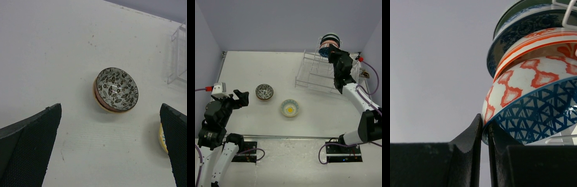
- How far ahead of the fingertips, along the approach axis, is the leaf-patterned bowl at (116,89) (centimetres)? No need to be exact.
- 22 cm
